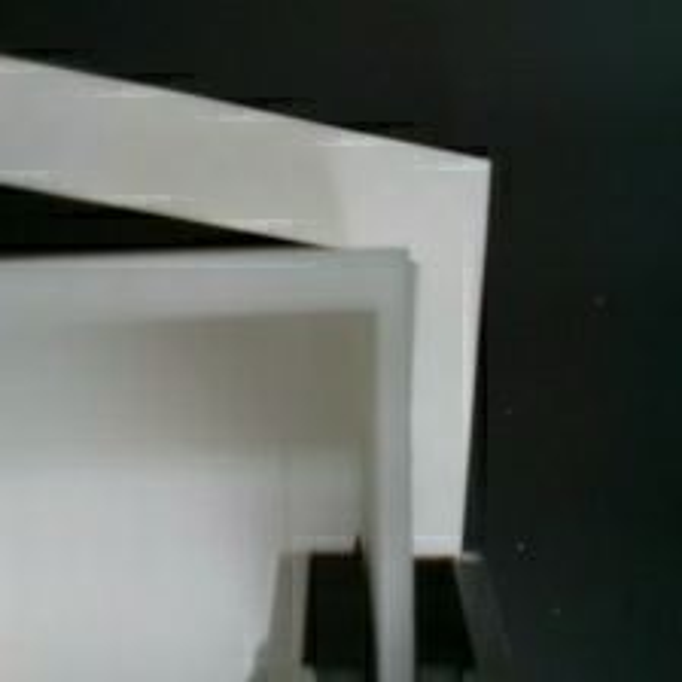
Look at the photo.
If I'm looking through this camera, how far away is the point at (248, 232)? 14.9 cm
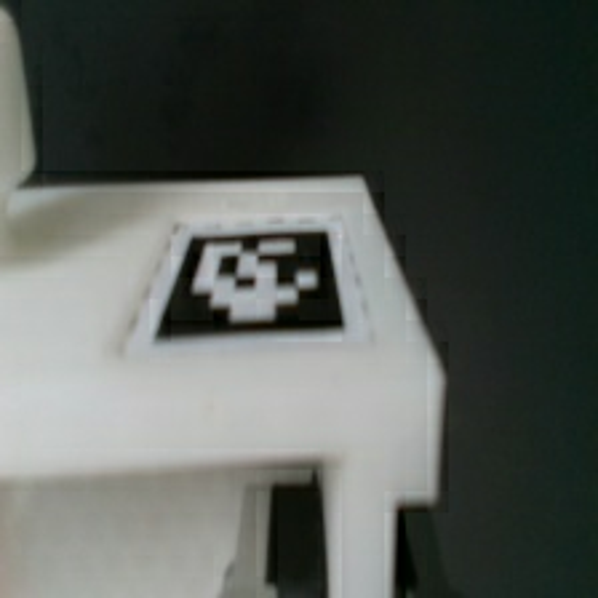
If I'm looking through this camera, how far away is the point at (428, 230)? 13.3 cm
